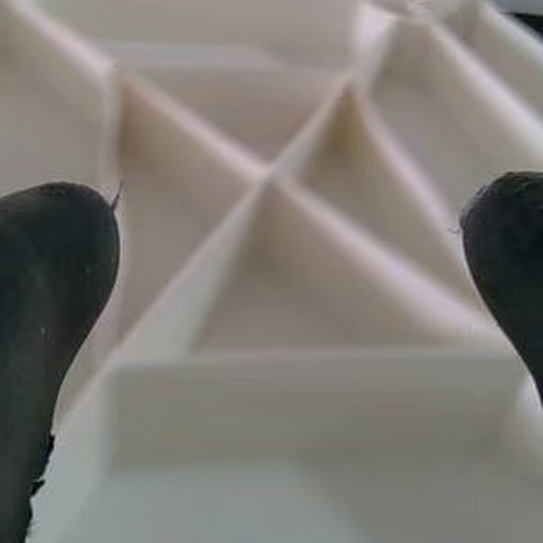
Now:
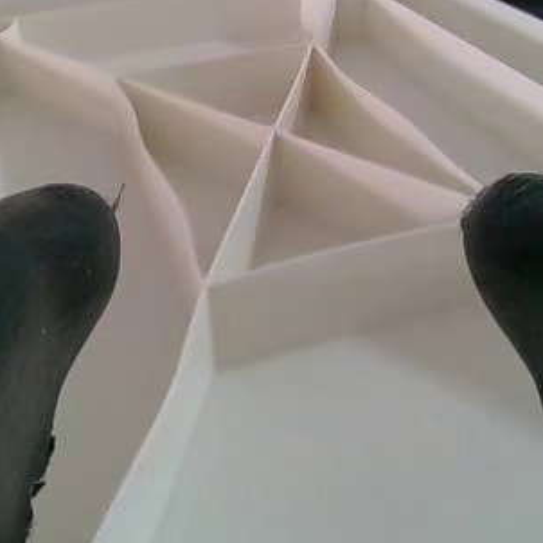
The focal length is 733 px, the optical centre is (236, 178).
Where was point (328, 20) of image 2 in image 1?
[379, 52]
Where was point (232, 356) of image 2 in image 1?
[123, 460]
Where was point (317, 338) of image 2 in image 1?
[241, 459]
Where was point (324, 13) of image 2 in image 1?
[377, 43]
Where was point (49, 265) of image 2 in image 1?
on the gripper
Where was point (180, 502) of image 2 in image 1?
out of view
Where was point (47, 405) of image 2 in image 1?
on the gripper
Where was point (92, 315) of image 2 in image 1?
on the gripper
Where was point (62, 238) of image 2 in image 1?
on the gripper
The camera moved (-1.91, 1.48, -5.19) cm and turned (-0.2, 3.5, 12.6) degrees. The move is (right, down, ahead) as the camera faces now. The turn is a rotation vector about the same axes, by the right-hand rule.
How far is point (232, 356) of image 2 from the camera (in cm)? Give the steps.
Match in image 1: (123, 460)
Lens distortion: small
Corrected for the turn = (123, 460) rotated by (0.2, -3.5, -12.6) degrees = (142, 482)
Parallax in y = 482 - 356 = 126 px
Pixels from centre = 482 - 178 = 304 px
Depth = (focal length · move down - pixels from centre · move ahead) / parallax = (733 · 1.48 - 304 · (-5.19)) / 126 = (1084.84 - (-1577.76)) / 126 = 2662.6 / 126 = 21.1 cm
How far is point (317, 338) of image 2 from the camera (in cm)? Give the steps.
Match in image 1: (241, 459)
Lens distortion: small
Corrected for the turn = (241, 459) rotated by (0.2, -3.5, -12.6) degrees = (257, 453)
Parallax in y = 453 - 338 = 115 px
Pixels from centre = 453 - 178 = 275 px
Depth = (focal length · move down - pixels from centre · move ahead) / parallax = (733 · 1.48 - 275 · (-5.19)) / 115 = (1084.84 - (-1427.25)) / 115 = 2512.09 / 115 = 21.8 cm
